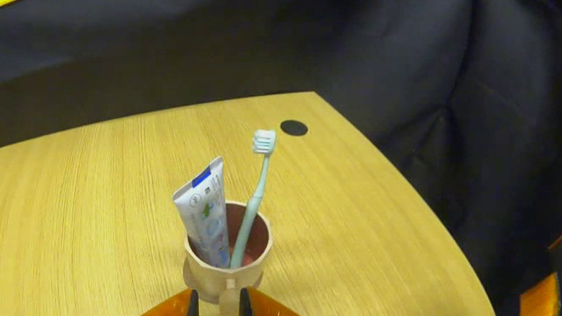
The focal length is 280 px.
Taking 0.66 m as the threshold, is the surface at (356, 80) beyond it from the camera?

no

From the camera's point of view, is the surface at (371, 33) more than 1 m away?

no

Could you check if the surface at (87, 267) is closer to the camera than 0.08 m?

no

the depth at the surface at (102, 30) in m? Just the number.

0.223

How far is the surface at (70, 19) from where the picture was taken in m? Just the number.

0.186

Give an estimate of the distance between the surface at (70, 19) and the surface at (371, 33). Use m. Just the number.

0.441

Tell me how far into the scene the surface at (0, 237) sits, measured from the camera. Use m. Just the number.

0.170

